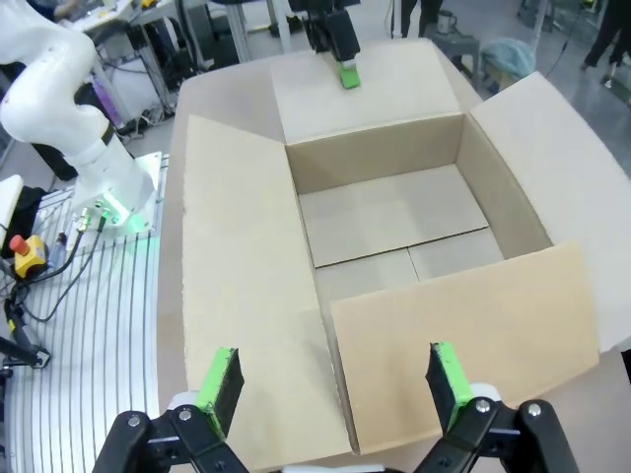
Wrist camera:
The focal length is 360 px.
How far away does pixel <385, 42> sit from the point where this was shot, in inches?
Pixel <385, 42> sits about 17.5 in away.

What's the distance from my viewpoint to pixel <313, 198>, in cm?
Depth: 49.8 cm.

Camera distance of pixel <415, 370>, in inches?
Roughly 9.8 in from the viewpoint.

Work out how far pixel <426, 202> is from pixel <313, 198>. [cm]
Looks like 15.9 cm.

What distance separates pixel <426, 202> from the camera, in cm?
The depth is 47.4 cm.

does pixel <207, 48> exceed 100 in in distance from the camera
No.

